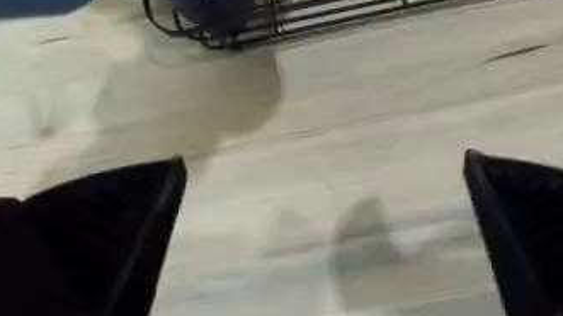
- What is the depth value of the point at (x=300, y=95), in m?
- 0.522 m
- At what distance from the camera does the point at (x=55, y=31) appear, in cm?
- 57.2 cm
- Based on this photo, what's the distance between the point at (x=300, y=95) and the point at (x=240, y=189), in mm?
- 92 mm
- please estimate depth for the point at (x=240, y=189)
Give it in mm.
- 518 mm
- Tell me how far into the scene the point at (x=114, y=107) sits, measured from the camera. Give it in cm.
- 54.9 cm
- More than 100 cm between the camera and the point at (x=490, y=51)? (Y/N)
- N
